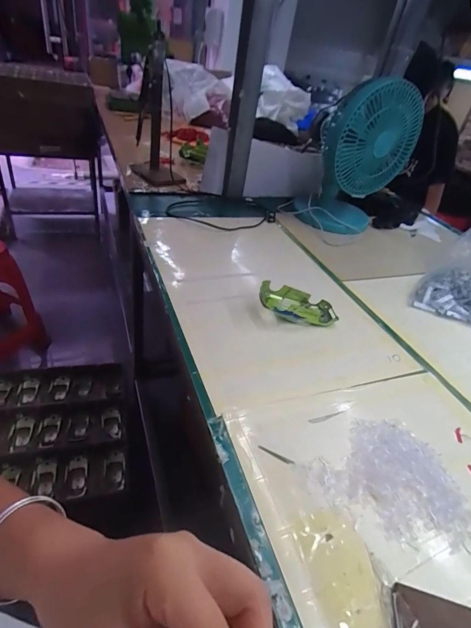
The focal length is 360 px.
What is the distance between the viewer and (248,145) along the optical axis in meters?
0.86

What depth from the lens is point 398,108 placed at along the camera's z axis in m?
0.74

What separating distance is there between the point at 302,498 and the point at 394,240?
2.391ft

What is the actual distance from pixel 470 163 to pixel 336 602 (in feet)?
7.99

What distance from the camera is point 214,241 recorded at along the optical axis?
2.417 feet

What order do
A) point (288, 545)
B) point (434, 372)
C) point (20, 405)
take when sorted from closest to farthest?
point (288, 545), point (434, 372), point (20, 405)

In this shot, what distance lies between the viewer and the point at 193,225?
0.79 meters

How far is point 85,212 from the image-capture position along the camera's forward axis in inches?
81.87

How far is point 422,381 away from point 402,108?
575 mm

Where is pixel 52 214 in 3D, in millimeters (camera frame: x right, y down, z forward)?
(-1018, -554, 2002)

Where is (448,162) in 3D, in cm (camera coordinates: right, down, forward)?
(80.1, -56.9, 135.5)

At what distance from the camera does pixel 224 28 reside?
2.27 metres

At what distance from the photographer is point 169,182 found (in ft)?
3.10

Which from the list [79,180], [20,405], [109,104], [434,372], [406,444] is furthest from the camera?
[79,180]

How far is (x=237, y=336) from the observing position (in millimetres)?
533

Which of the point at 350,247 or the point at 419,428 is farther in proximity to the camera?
the point at 350,247

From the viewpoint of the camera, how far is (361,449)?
39.4cm

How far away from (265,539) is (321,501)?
66 mm

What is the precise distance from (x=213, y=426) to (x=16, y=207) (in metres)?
2.14

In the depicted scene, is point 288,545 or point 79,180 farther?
point 79,180

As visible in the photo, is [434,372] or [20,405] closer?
[434,372]

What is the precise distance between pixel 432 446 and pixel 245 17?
867mm

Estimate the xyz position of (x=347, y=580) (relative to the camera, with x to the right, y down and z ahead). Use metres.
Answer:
(0.092, 0.220, 0.297)
